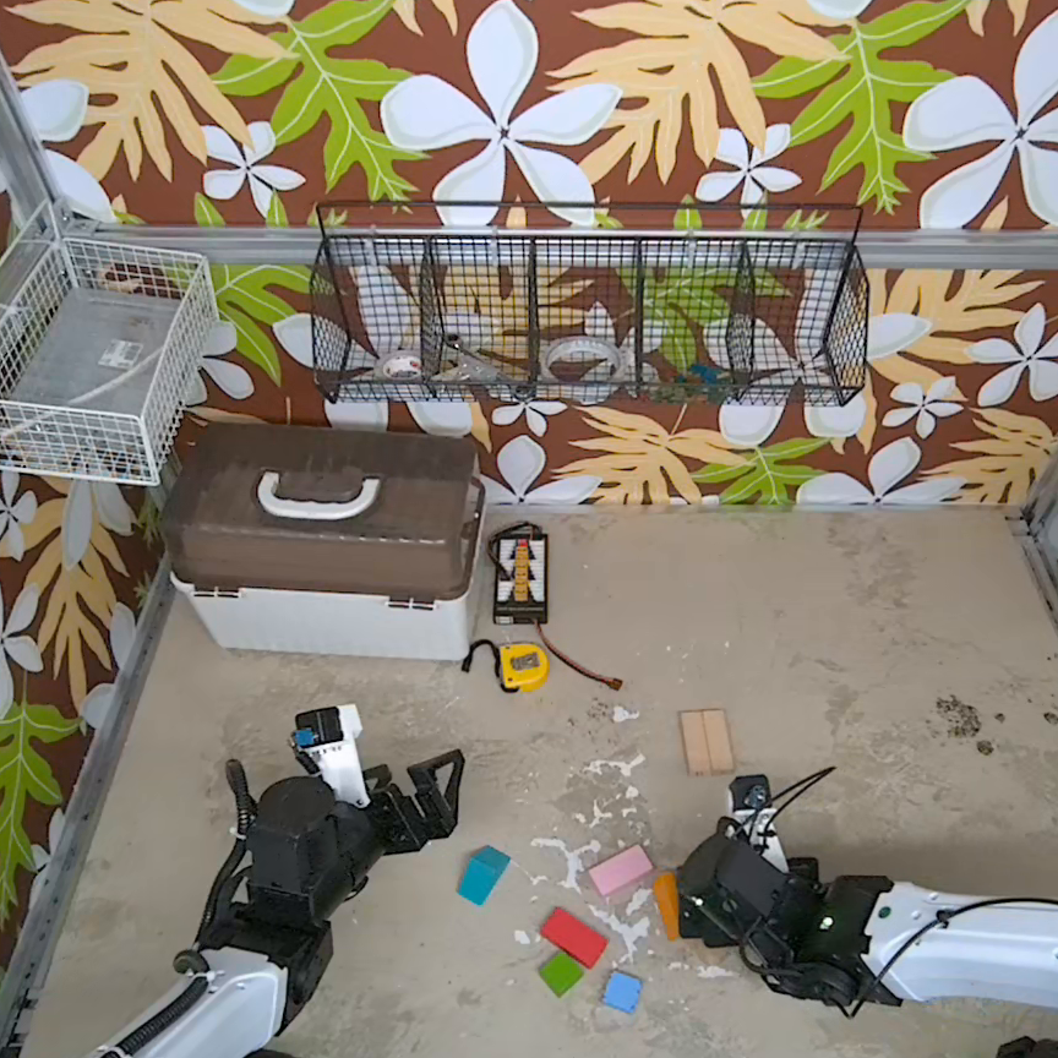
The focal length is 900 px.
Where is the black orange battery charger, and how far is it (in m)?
(519, 561), 1.151 m
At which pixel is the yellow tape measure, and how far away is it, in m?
(524, 667), 1.044 m
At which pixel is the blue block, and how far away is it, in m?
(625, 992), 0.831 m
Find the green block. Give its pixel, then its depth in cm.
(561, 972), 84.6 cm
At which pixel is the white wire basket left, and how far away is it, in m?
(82, 359), 0.869 m
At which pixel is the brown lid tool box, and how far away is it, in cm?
(281, 538), 91.6 cm
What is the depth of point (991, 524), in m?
1.233
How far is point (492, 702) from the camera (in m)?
1.042
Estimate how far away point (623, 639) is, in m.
1.090
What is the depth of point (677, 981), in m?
0.845
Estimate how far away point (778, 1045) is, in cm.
81.2
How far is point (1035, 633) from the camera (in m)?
1.122
